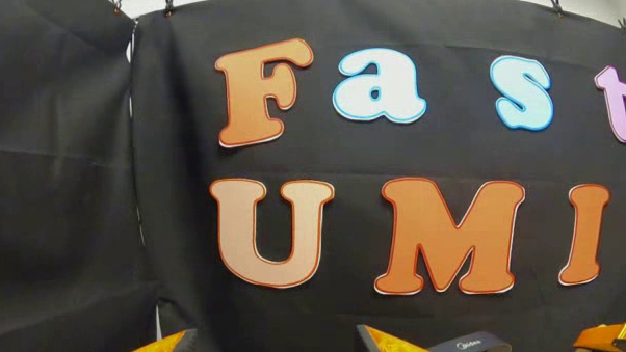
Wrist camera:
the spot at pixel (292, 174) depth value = 78.6 centimetres
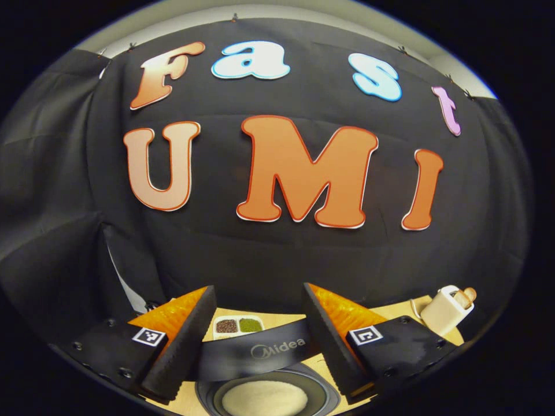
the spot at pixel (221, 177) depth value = 45.1 centimetres
